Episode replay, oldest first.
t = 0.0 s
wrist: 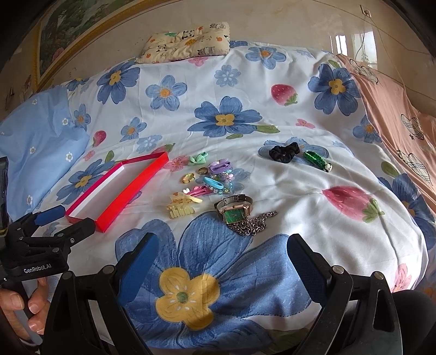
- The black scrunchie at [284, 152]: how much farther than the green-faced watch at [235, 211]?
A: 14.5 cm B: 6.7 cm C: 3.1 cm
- A
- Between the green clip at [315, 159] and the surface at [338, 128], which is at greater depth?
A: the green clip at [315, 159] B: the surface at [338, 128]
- B
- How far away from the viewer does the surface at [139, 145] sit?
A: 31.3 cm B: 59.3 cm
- B
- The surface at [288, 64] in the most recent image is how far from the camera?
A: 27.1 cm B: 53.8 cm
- B
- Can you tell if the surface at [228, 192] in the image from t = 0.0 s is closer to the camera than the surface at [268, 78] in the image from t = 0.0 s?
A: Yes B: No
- A
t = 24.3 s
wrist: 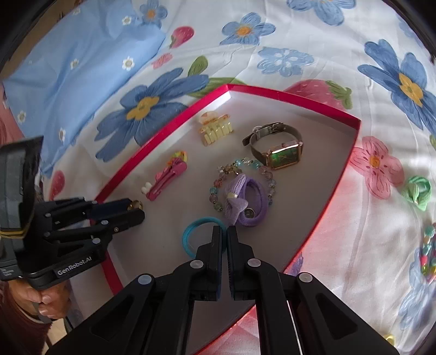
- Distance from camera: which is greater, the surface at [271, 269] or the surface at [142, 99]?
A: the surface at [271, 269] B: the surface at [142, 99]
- B
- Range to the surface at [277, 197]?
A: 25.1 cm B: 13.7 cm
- B
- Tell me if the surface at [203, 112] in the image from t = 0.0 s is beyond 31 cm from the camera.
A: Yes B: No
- A
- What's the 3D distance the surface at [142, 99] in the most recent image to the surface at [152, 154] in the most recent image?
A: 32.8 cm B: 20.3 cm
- B
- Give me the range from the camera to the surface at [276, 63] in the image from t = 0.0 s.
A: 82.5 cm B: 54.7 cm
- B
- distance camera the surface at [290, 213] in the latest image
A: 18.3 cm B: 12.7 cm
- B
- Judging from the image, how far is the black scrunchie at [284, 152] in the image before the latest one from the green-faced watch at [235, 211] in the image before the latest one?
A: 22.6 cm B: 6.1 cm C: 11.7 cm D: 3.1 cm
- A
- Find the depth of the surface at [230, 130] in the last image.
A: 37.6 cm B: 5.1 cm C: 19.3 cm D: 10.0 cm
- C
